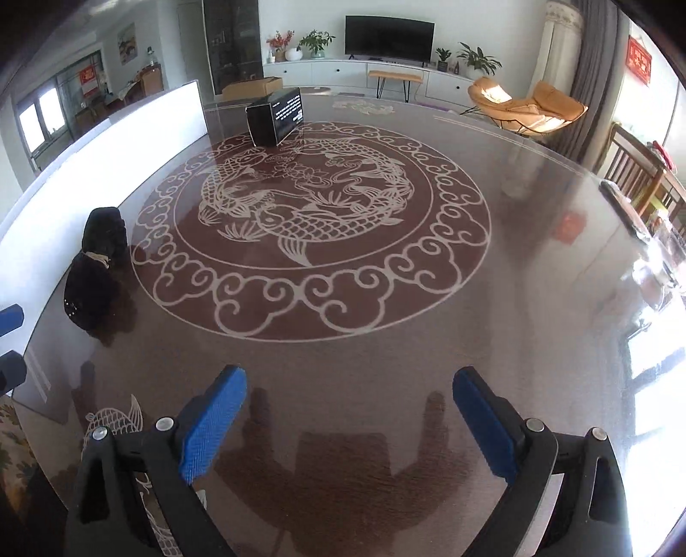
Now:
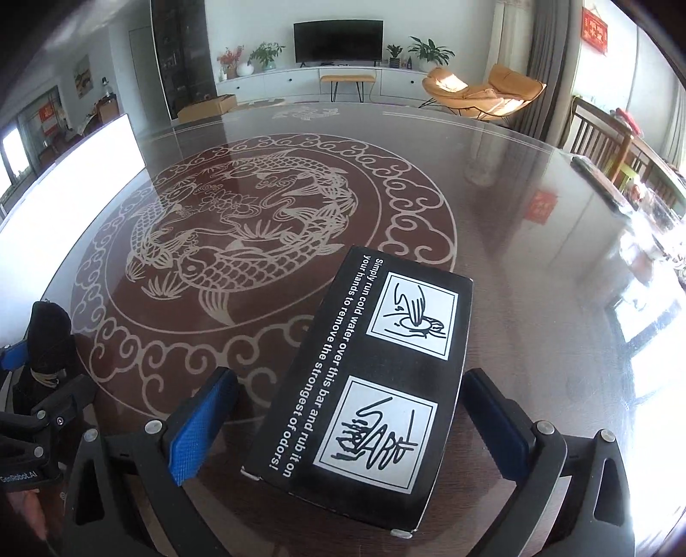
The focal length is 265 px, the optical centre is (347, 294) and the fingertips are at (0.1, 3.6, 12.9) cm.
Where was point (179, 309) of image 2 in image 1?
[258, 250]
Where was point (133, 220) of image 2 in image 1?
[202, 176]
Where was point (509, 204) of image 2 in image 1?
[540, 220]
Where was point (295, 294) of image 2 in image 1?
[363, 250]
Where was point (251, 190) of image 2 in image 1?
[321, 166]
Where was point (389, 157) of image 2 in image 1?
[439, 157]
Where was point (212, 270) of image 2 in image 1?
[290, 223]
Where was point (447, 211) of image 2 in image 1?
[485, 208]
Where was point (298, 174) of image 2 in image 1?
[363, 159]
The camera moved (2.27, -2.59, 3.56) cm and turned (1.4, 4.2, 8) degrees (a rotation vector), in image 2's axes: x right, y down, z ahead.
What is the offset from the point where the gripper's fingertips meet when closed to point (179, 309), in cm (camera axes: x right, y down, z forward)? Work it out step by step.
In image 1: (258, 250)
Lens distortion: too large to triangulate
Depth by eye: about 13.6 cm
Right of the camera: about -10.1 cm
Down from the camera: about 0.9 cm
From the fingertips = (right, down, depth) - fingertips = (-10.1, 0.9, 13.6) - (0.1, 3.6, 12.9) = (-10.2, -2.7, 0.7) cm
Between the fingers? no
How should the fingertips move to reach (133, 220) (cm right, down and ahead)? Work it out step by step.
In image 1: (202, 176)
Lens distortion: too large to triangulate
Depth by eye: about 19.7 cm
Right of the camera: about -22.0 cm
Down from the camera: about -7.6 cm
From the fingertips = (right, down, depth) - fingertips = (-22.0, -7.6, 19.7) - (0.1, 3.6, 12.9) = (-22.1, -11.2, 6.8) cm
Between the fingers? no
